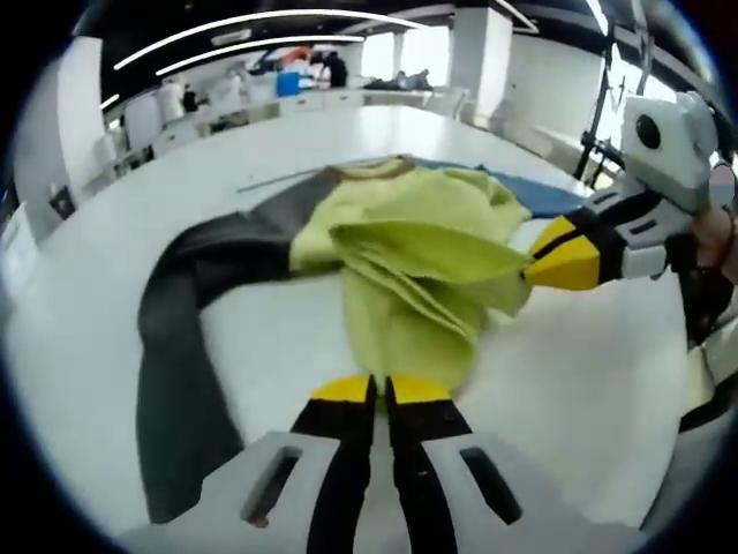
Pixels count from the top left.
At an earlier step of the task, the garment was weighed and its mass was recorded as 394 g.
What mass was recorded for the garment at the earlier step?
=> 394 g
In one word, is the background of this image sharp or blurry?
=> Blurry
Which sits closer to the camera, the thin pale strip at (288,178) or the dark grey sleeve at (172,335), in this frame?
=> The dark grey sleeve.
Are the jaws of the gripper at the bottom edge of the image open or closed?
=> Nearly or fully closed
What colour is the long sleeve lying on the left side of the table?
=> Dark grey
